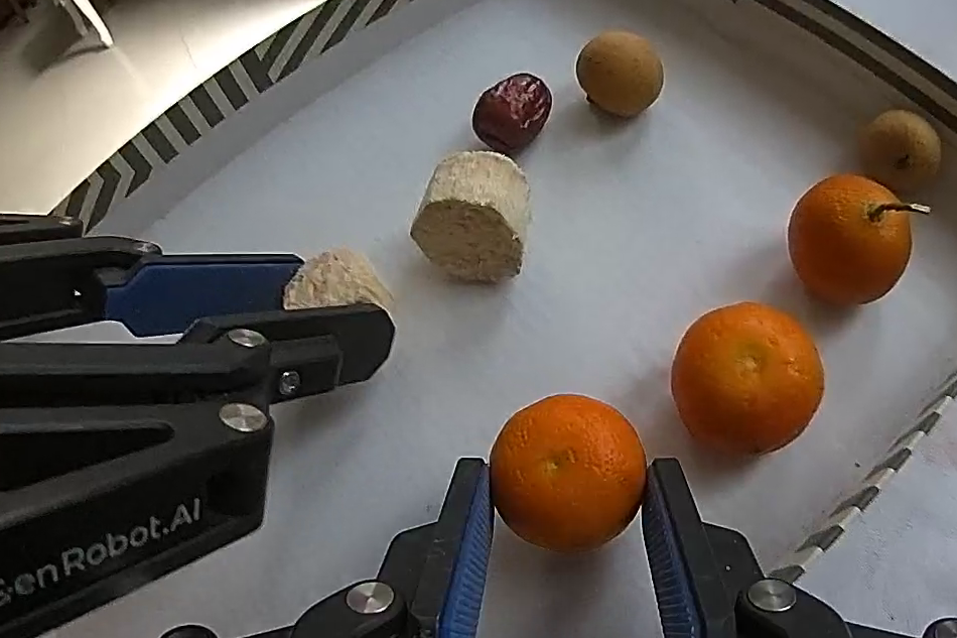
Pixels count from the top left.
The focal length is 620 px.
Not the length, the width: how wide is the orange at (564, 463) in centimeters? Format: JSON
Answer:
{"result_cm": 3.0}
how far is the red date at (514, 108) from the orange at (564, 463) in real life
Give it in centimeters. Format: JSON
Answer:
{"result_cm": 11.3}
